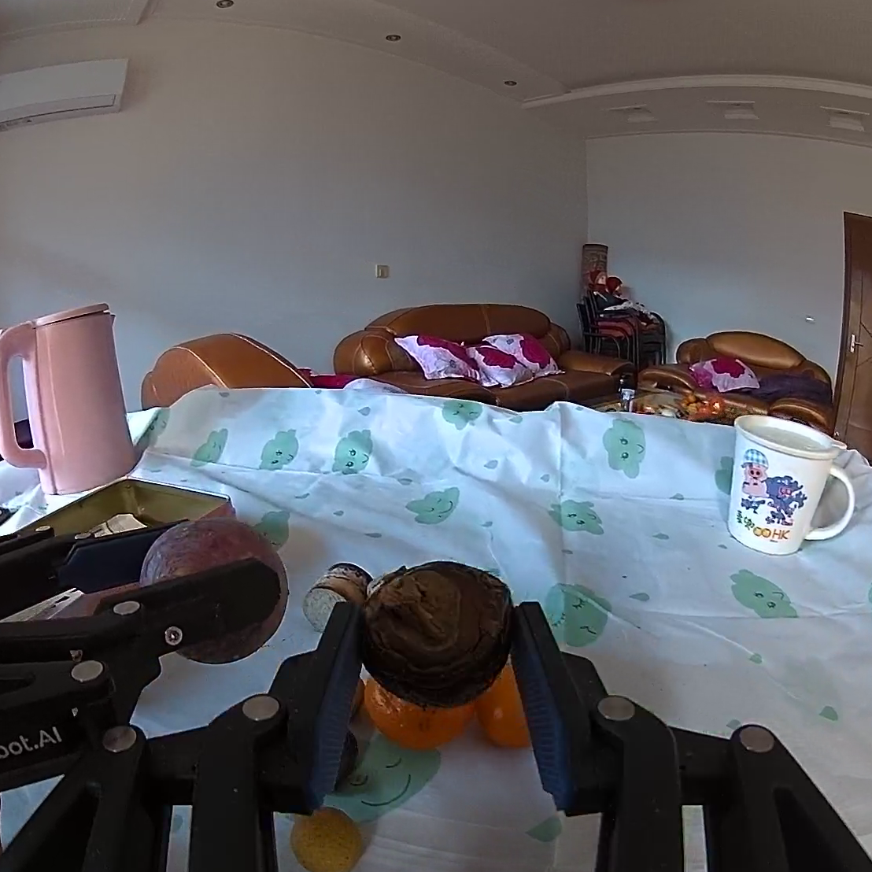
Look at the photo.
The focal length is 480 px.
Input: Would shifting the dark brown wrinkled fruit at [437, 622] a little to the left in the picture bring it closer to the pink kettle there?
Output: yes
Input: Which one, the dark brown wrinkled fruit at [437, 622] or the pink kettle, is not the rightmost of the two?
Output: the pink kettle
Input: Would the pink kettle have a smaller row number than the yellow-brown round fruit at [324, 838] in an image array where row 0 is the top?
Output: yes
